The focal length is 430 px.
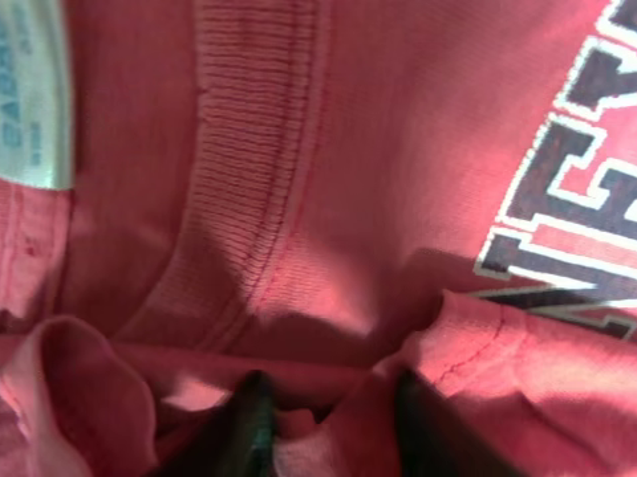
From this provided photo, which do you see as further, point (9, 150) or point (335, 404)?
point (335, 404)

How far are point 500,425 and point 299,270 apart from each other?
0.059 m

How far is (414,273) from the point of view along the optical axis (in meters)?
0.090

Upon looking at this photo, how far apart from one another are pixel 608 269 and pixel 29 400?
0.119 metres

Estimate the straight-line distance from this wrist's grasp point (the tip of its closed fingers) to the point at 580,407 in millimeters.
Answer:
58

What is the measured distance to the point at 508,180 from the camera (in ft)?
0.260

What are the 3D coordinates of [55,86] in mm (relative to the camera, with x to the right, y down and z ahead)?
(-40, -23, 67)

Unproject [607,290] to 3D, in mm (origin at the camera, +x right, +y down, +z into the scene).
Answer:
(64, 12, 93)

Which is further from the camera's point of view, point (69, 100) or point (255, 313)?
point (255, 313)

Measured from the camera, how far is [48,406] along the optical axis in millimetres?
82

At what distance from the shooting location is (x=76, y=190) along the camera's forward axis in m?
0.079

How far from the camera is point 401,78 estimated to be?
0.230 ft

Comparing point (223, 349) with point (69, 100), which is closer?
point (69, 100)

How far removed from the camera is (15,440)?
3.43 inches

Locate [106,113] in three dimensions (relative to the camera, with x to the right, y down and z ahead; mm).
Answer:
(-35, -21, 72)

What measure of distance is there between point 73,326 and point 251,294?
3.5cm

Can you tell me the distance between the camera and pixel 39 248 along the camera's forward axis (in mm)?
85

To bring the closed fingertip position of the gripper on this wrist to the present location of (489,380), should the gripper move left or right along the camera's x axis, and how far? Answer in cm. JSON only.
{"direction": "right", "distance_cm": 3.6}

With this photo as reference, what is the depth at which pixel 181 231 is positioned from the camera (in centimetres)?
8.4

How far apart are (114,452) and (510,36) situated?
103mm

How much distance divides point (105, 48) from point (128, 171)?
0.020 metres

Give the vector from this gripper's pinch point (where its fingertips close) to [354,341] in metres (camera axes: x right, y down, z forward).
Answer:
(0.006, -0.011, 0.003)

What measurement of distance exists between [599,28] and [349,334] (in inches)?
2.88

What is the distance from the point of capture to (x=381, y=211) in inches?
3.24
